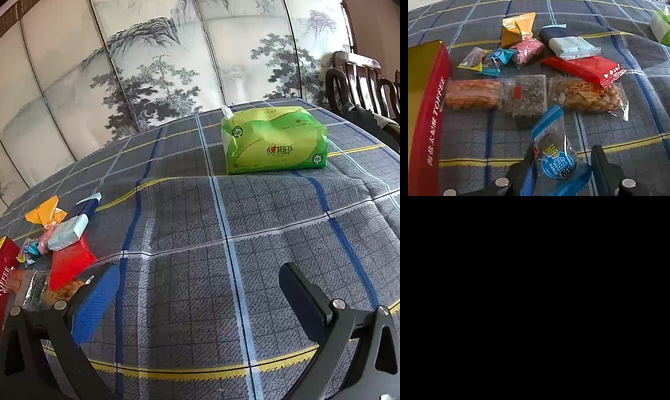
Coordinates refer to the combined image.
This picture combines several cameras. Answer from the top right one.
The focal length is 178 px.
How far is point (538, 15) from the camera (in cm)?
36.2
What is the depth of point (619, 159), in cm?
17.9
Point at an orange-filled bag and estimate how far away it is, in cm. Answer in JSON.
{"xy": [472, 93], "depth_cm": 19.5}
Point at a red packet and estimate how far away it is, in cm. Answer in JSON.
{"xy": [586, 69], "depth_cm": 22.3}
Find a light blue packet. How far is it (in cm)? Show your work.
Location: (572, 45)
Edge pixels: (551, 50), (593, 45)
Apparent span = sqrt((593 - 551)**2 + (50 - 45)**2) = 42 px
True span ~ 6.1 cm
Depth = focal length * true span / apparent span = 178 * 6.1 / 42 = 25.9 cm
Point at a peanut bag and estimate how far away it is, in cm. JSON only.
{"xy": [588, 95], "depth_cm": 20.8}
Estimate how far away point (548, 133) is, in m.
0.105
